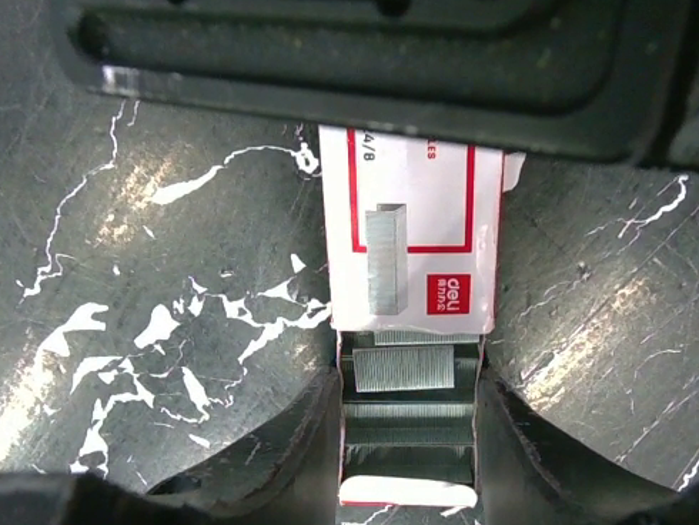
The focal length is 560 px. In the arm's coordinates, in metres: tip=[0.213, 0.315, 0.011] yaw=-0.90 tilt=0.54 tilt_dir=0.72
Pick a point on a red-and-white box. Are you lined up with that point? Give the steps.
Red-and-white box: pixel (411, 203)
Spot straight below the gripper: (415, 385)
Gap right in the picture ≈ 0.001 m
Gap up in the picture ≈ 0.051 m
Picture right, in the arm's axes = (cos(yaw), sin(yaw)) = (cos(-0.90), sin(-0.90)) = (0.622, -0.783)
Picture up, in the arm's axes = (-sin(yaw), cos(yaw)) = (0.783, 0.622)
Move = gap right × picture right + gap up × picture up = 0.001 × (0.622, -0.783) + 0.051 × (0.783, 0.622) = (0.041, 0.031) m
Target = tip + move = (0.213, 0.315) + (0.041, 0.031) = (0.254, 0.346) m
Length of the move = √(0.041² + 0.031²) = 0.051 m
Lined up (within 0.02 m)? 0.051 ≥ 0.02, so no
